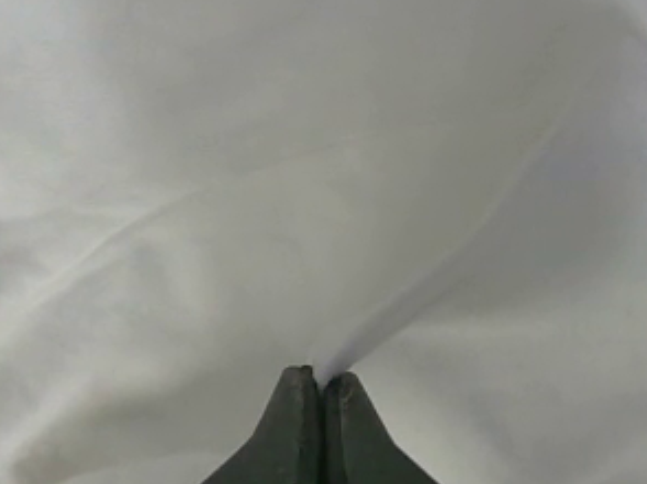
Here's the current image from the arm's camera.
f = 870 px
<question>Answer this for the image: pixel x=502, y=141 closer to the camera than pixel x=20, y=401? True or false?</question>
<answer>true</answer>
<question>What's the camera's distance to pixel x=93, y=421?</question>
<answer>approximately 22.6 cm</answer>
<question>Compute the depth of pixel x=47, y=251 in camera coordinates.</question>
<answer>approximately 21.5 cm</answer>
<question>For this image, is pixel x=412, y=372 less than 40 cm away from the camera? True or false?</question>
<answer>true</answer>
